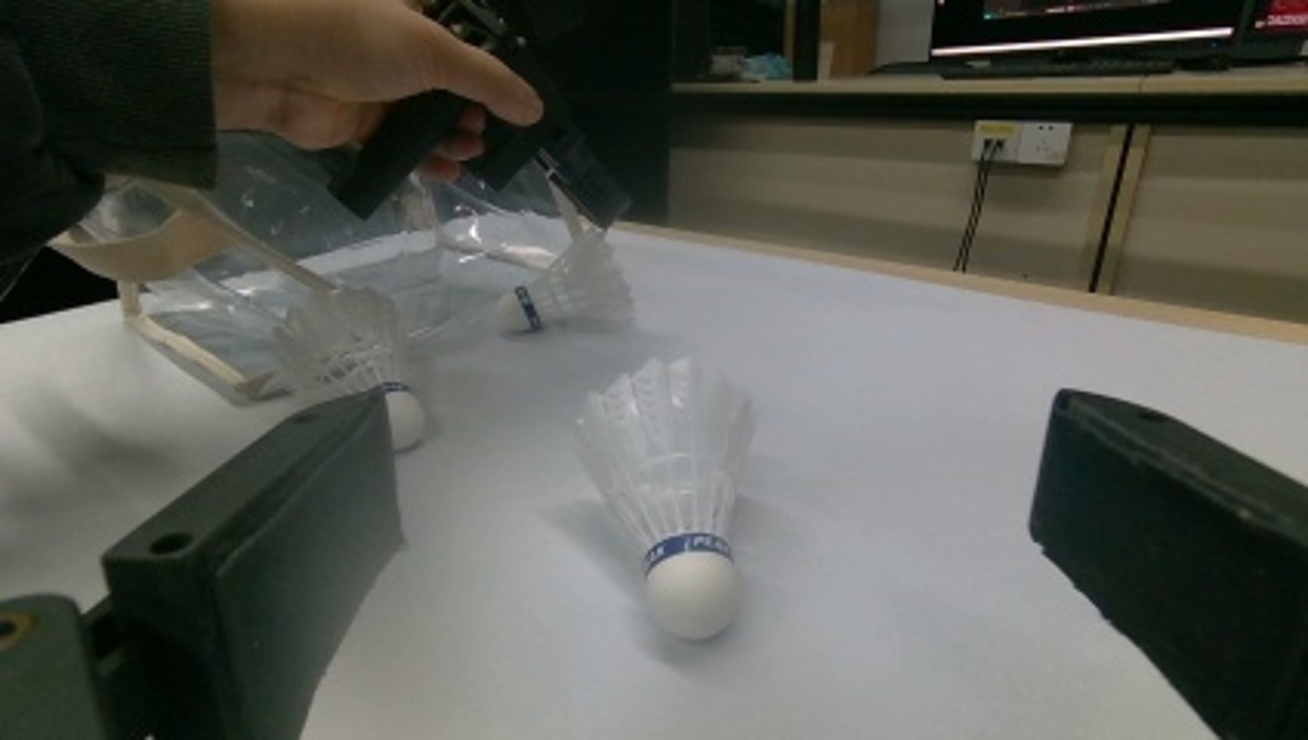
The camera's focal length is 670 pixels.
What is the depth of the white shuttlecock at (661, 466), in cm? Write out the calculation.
Physical size ≈ 7.5 cm
Endpoints: (651, 608), (669, 366)
Apparent size = √((669 - 651)² + (608 - 366)²) = 243 px
Depth = focal length × physical size / apparent size = 670 × 7.5 / 243 = 20.7 cm
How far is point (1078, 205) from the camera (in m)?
1.349
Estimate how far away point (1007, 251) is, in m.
1.463
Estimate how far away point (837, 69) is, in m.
1.876
